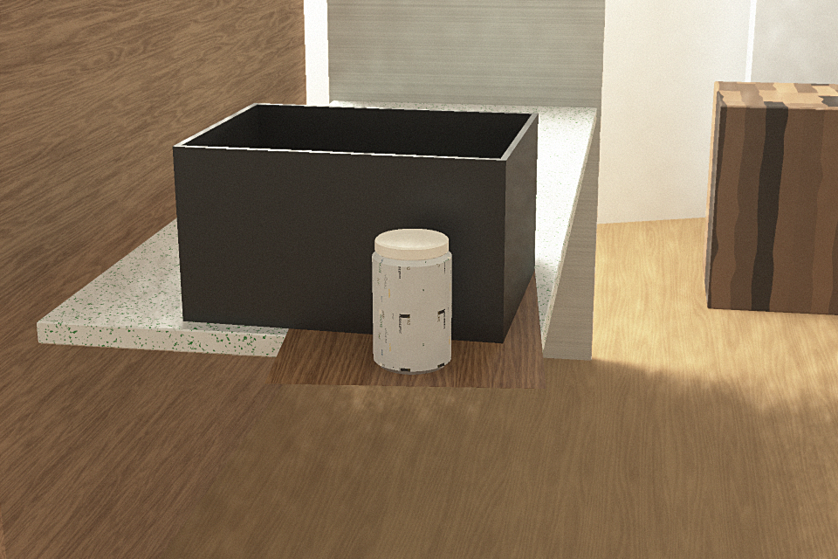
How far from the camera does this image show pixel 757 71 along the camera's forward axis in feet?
13.667

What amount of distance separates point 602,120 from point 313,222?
9.529 feet

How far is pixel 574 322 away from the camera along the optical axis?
3206 mm

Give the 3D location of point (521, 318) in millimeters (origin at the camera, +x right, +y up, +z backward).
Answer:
(128, -48, -1643)

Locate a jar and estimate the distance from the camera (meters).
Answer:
(412, 300), 1.431 meters

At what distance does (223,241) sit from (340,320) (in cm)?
17.1

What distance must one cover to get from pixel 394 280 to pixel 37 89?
0.640 metres

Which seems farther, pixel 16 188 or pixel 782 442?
pixel 782 442

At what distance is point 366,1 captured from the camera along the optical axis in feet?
10.034

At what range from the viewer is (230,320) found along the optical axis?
63.87 inches

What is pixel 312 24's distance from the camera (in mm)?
4044

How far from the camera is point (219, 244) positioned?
1.595 m

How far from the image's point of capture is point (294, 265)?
5.191 feet

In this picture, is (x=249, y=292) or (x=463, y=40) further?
(x=463, y=40)

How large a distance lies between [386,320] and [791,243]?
2.298m

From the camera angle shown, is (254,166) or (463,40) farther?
(463,40)

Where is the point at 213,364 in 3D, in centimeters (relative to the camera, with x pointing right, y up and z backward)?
(-39.9, -16.5, -256.2)

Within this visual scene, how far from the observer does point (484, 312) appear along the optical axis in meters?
1.550
